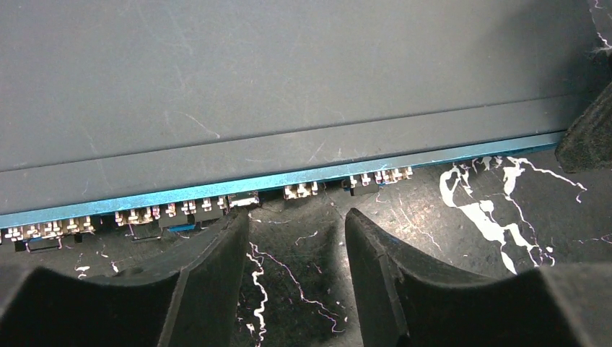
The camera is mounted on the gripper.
Distance between the spot at pixel (473, 228) and the spot at pixel (477, 87) please
Report lengths in cm.

8.0 cm

Is the spot at pixel (481, 196) farther from the camera than the spot at pixel (116, 105), or is it the other way around?

the spot at pixel (481, 196)

How far does the camera sit from the spot at pixel (473, 228), in cm?

17.3 cm

Taking depth into account, what's the distance between the spot at pixel (116, 105) and the spot at pixel (154, 30), in cm?

3.5 cm

Give me the depth of the spot at pixel (477, 87). Report lengths in cm.

13.7 cm

Work out how far the spot at pixel (244, 131) is from the spot at pixel (504, 57). Report lengths in cm.

12.2 cm

Is the separation between the spot at pixel (504, 57) and the camera under 20 cm? True or false?

true

